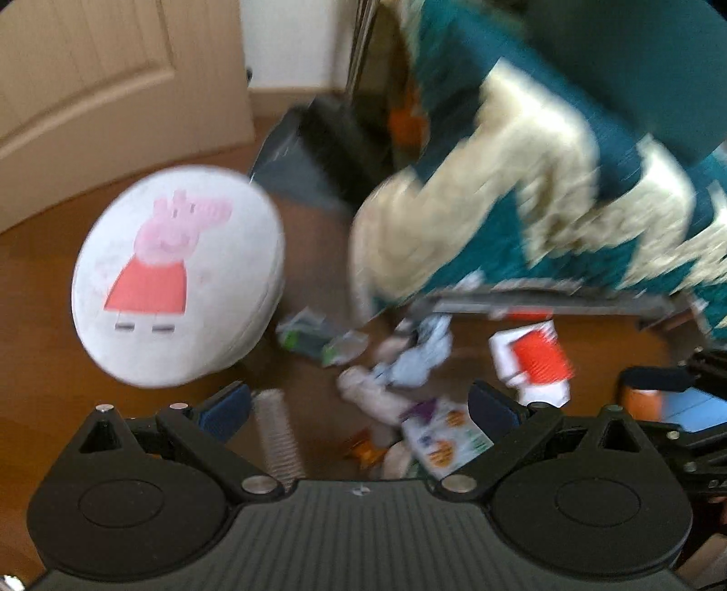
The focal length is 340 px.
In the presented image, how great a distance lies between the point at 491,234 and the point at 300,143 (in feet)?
1.641

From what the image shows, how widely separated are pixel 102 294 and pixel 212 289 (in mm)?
138

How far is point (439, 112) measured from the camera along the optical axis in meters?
0.233

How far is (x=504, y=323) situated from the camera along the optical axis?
21.02 inches

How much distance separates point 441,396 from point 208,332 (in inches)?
13.28

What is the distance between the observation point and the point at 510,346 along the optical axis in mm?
516

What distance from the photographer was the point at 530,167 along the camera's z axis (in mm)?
167

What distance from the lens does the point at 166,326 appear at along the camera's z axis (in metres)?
0.293

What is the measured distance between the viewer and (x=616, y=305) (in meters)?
0.439

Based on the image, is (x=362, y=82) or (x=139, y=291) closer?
(x=139, y=291)

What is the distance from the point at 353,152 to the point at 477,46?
1.175ft

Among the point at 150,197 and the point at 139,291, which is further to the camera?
the point at 150,197

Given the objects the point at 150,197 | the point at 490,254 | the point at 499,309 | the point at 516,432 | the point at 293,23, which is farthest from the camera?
the point at 293,23

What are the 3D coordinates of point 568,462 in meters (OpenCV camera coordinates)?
(0.046, 0.036, 0.059)

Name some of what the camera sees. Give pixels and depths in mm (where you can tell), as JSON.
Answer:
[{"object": "crumpled light-blue tissue", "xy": [420, 357], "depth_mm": 466}, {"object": "red-and-white carton", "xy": [534, 364], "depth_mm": 482}, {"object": "cartoon pig", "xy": [177, 277], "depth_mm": 312}, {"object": "printed white bag", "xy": [448, 437], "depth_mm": 403}, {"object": "ribbed pale tube", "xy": [280, 437], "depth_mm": 431}, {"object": "green-and-clear wrapper", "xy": [318, 339]}]

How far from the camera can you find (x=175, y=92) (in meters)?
0.445

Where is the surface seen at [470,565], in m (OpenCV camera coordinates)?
(0.017, 0.041, 0.039)

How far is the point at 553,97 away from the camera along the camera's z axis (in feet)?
0.514
